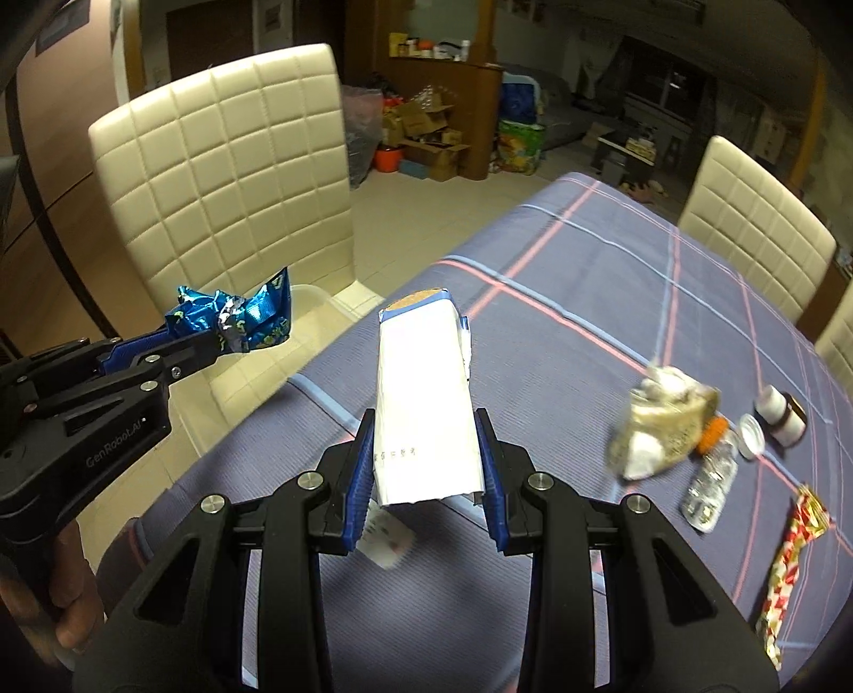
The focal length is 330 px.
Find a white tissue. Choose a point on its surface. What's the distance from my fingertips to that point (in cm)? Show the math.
Where the fingertips would meet: pixel (428, 432), depth ≈ 12.9 cm
White tissue: pixel (425, 438), depth ≈ 9.5 cm
Forward = object depth - fingertip depth = 9.5 - 12.9 = -3.4 cm
Right of the fingertips ≈ -0.1 cm
Down from the fingertips ≈ -0.8 cm
Distance = √(forward² + right² + down²) = √((-3.4)² + (-0.1)² + (-0.8)²) = 3.5 cm
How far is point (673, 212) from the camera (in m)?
2.374
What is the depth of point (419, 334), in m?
0.121
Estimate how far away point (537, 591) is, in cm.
4.5
